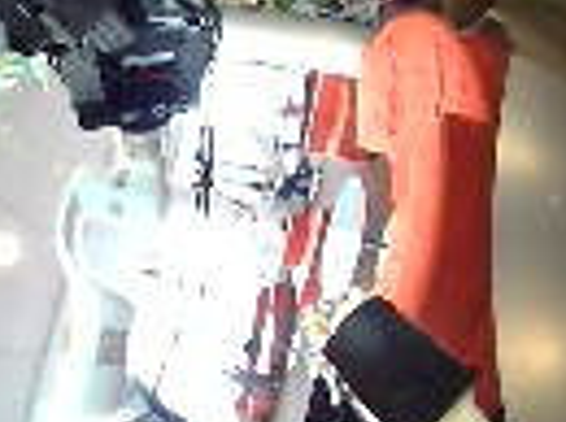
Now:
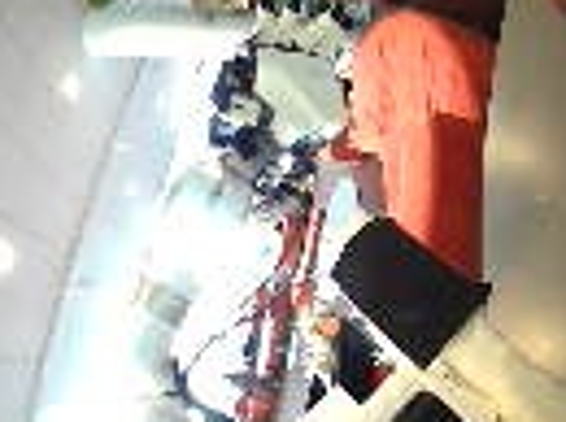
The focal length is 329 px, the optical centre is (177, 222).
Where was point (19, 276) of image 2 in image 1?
[23, 269]
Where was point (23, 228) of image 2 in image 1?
[29, 222]
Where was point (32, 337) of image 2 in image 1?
[35, 330]
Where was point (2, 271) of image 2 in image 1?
[6, 264]
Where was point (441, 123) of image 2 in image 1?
[451, 124]
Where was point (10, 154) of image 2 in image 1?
[17, 147]
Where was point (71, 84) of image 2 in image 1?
hidden
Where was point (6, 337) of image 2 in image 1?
[9, 330]
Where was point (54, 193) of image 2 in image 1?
[59, 187]
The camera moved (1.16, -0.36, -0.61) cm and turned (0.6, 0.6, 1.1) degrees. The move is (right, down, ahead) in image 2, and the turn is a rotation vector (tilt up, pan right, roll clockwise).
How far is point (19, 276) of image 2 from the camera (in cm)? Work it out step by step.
Same point in image 1: (23, 269)
Lens distortion: too large to triangulate
Estimated depth ≈ 253.0 cm
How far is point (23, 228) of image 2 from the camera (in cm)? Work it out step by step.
Same point in image 1: (29, 222)
Lens distortion: too large to triangulate
Estimated depth ≈ 251.2 cm
